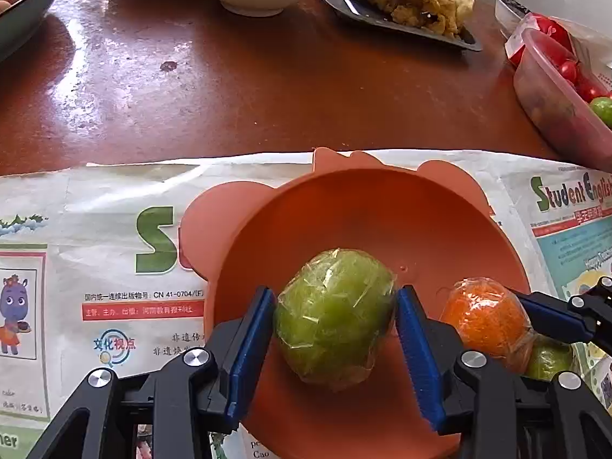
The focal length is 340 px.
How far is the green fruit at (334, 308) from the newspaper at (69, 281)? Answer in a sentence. Going straight from the green fruit at (334, 308) to the newspaper at (69, 281) covers 11.6 cm.
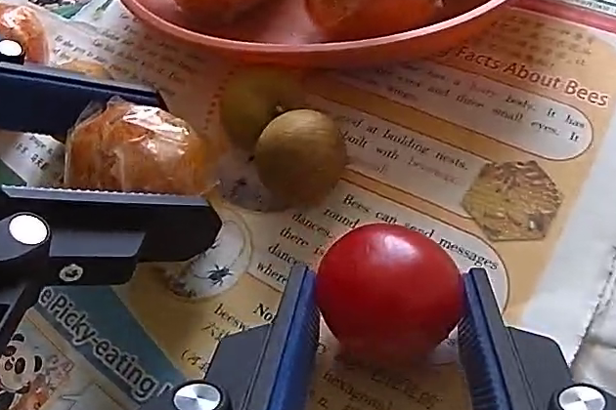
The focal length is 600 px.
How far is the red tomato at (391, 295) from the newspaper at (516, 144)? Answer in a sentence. Going straight from the red tomato at (391, 295) to the newspaper at (516, 144) covers 6.6 cm.
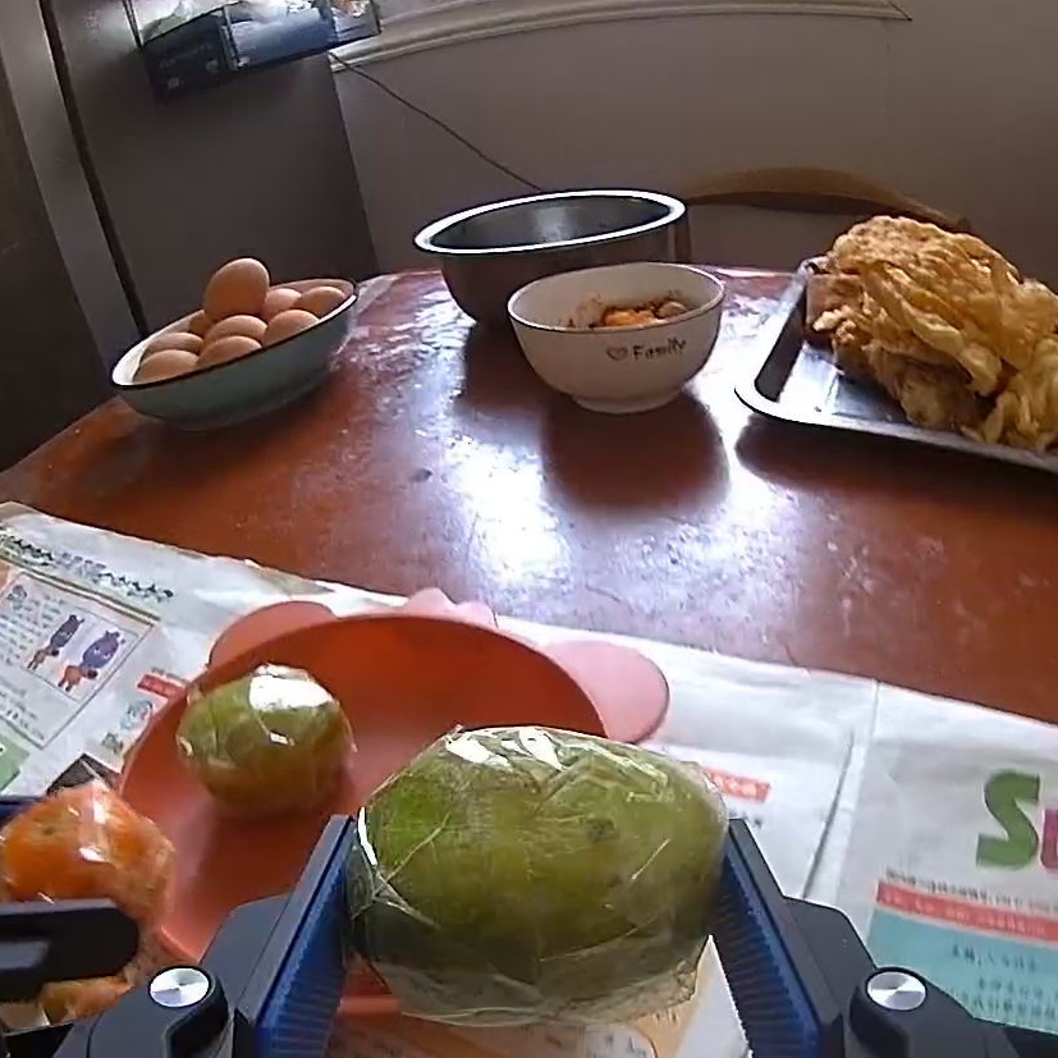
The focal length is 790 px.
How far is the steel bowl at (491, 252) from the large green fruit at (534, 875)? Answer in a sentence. Going straight from the steel bowl at (491, 252) to the large green fruit at (534, 875) covers 43.7 cm.
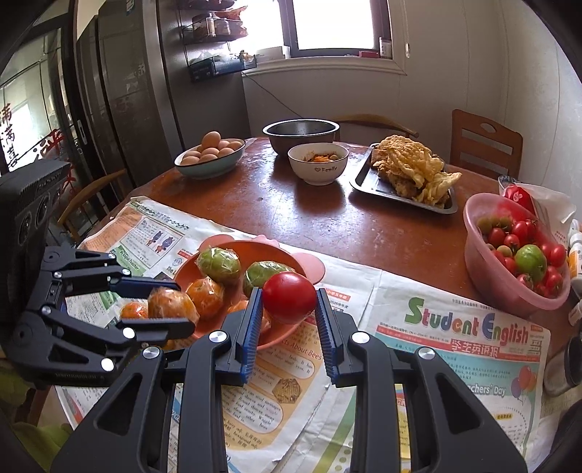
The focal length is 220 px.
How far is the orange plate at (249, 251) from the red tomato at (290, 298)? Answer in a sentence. Going straight from the orange plate at (249, 251) to the red tomato at (290, 298) covers 17.0 cm.
